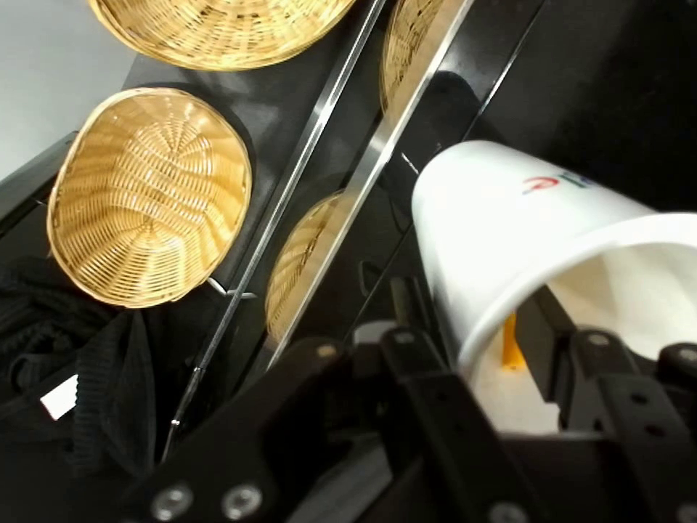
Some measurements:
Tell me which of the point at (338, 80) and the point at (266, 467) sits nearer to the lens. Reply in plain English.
The point at (266, 467) is nearer.

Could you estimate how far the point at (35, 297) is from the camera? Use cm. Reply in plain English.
Maybe 58.8 cm.

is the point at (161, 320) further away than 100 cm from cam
No.

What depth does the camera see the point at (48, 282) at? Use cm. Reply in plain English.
The depth is 58.7 cm.

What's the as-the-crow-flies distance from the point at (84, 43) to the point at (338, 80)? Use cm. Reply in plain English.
Around 115.2 cm.

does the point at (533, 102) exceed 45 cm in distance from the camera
No.

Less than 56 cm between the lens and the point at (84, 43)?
No.

